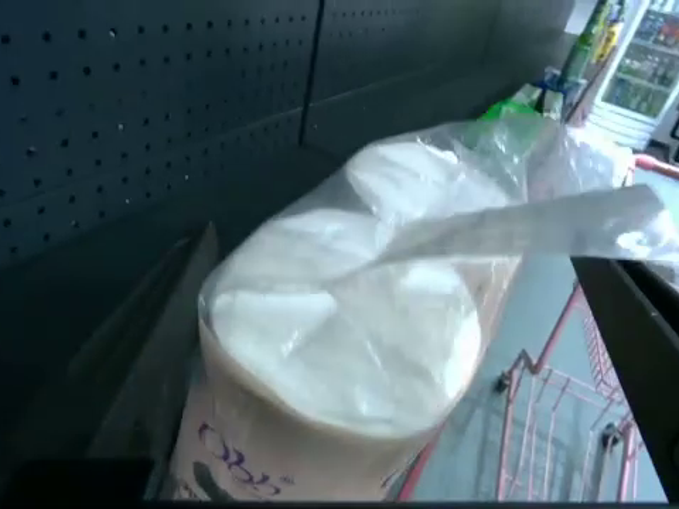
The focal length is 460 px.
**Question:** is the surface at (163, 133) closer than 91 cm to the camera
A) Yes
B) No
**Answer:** A

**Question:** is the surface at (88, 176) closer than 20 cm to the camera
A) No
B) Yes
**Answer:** A

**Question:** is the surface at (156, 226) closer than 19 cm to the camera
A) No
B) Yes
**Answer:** A

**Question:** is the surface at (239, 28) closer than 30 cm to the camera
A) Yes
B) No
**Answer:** B

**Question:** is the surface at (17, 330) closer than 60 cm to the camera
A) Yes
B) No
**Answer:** A

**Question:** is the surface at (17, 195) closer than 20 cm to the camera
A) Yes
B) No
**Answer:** B

